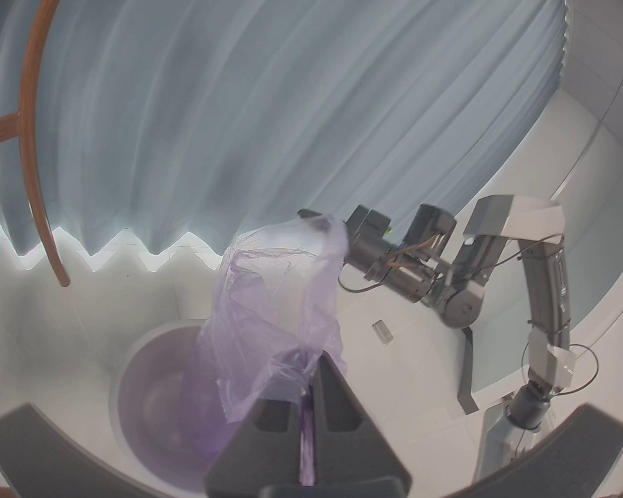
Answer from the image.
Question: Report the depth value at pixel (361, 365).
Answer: Approx. 75.6 centimeters

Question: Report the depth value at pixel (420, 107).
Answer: Approx. 52.5 centimeters

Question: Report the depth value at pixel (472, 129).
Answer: Approx. 73.4 centimeters

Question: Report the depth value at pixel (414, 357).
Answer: Approx. 94.6 centimeters

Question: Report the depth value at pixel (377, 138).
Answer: Approx. 59.2 centimeters

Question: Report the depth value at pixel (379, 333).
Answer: Approx. 96.1 centimeters

